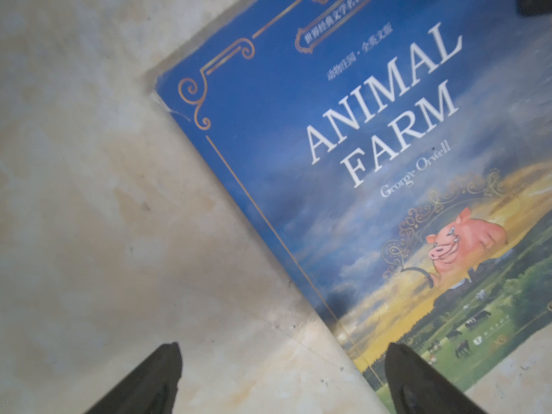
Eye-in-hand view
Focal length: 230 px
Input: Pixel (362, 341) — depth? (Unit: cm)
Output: 12.2 cm, roughly.
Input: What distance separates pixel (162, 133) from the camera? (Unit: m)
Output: I'd say 0.091 m.
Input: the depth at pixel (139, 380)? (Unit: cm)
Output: That's 6.8 cm.
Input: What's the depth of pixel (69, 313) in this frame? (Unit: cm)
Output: Depth: 9.6 cm.
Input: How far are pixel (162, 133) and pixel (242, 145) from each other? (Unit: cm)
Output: Roughly 3.2 cm.
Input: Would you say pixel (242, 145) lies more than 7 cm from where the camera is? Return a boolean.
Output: true
